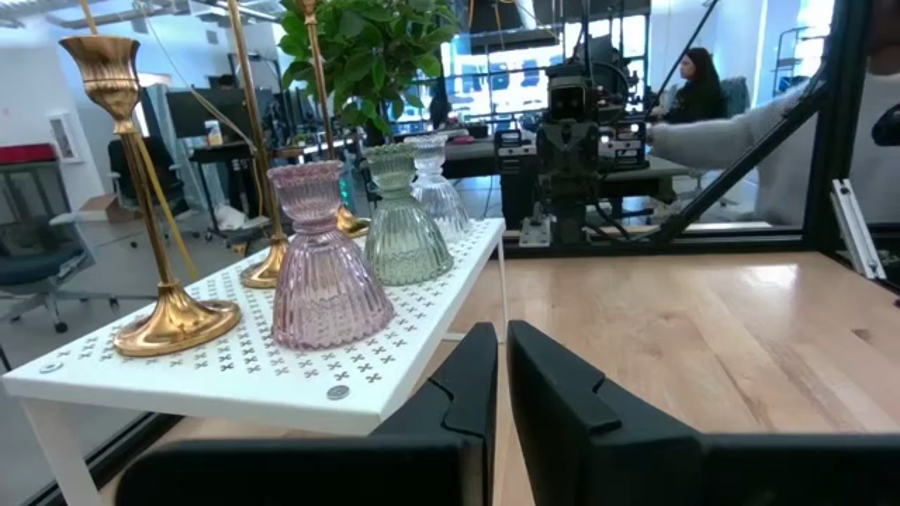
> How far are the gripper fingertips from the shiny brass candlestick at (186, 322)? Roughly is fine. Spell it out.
Twenty-two centimetres
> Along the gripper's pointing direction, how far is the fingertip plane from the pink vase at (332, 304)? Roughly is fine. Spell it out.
Twelve centimetres
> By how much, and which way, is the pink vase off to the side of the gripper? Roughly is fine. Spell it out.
Seven centimetres to the left
